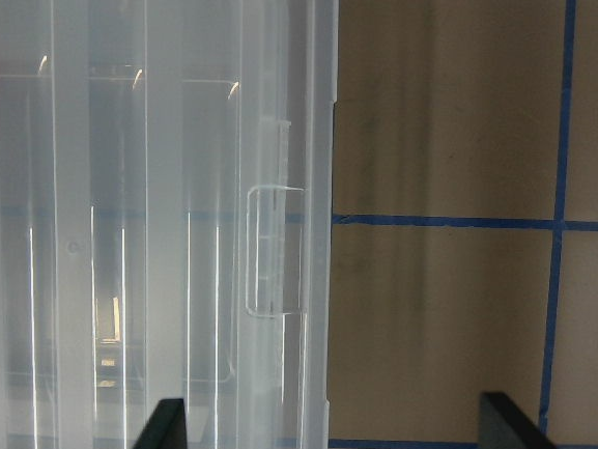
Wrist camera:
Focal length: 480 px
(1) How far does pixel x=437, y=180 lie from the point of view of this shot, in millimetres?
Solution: 493 mm
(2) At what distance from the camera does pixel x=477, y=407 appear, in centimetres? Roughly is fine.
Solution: 51 cm
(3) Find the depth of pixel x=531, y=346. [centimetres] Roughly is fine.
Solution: 50 cm
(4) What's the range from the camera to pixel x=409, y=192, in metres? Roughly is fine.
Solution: 0.49 m
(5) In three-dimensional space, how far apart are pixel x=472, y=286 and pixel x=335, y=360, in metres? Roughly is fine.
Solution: 0.16 m
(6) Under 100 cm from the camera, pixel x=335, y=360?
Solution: Yes
